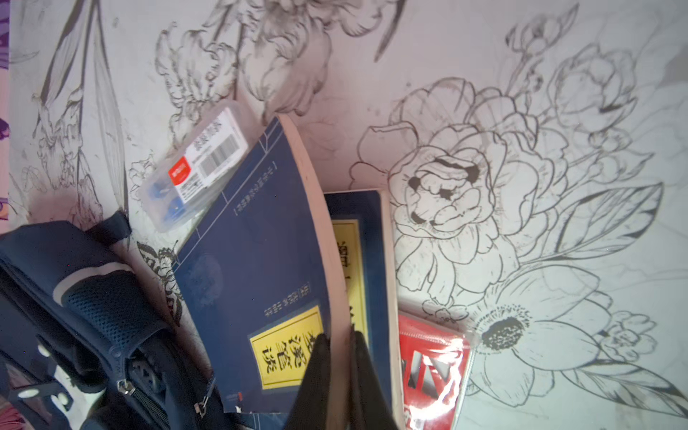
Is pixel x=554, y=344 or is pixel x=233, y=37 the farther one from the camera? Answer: pixel x=233, y=37
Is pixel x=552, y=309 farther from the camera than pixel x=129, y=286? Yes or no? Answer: no
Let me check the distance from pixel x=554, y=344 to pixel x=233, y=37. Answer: 10.0 in
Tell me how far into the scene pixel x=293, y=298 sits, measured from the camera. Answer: 5.1 in
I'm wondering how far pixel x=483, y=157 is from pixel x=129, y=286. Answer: 12.3 in
